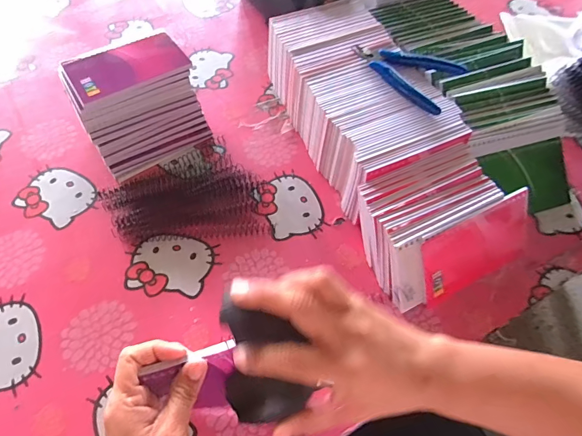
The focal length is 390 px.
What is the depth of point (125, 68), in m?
0.44
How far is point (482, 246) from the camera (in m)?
0.38
